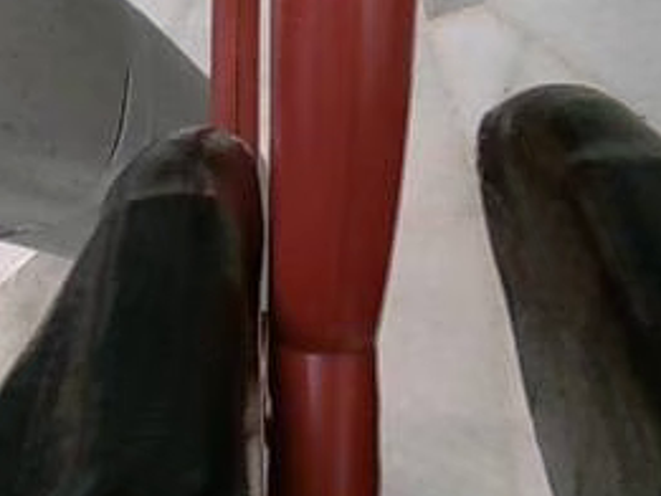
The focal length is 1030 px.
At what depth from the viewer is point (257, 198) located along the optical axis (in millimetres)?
82

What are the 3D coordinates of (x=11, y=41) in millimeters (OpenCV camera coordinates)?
(-82, -53, 260)

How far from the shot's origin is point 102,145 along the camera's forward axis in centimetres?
28.6

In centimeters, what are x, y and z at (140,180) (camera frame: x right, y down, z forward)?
(-1.5, -0.5, 8.0)

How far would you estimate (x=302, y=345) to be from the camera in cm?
7.7

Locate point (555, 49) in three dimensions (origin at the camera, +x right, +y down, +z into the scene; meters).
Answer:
(0.189, -0.168, 0.874)

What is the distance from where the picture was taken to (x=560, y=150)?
7.9 cm

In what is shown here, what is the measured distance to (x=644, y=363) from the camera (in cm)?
6.3

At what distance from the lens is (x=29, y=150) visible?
0.273 meters

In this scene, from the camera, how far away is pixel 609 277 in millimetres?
68

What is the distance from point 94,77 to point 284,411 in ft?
0.725

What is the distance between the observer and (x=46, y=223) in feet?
0.984

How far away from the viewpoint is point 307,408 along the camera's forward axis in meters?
0.077
